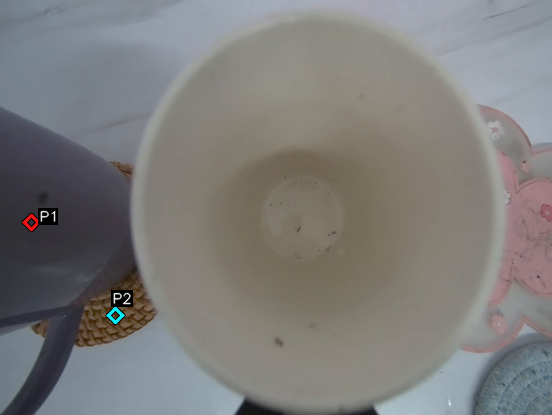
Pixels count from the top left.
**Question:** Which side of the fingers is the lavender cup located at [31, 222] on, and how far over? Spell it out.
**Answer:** four inches to the left

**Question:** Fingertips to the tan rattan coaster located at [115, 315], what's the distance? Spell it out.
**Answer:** five inches

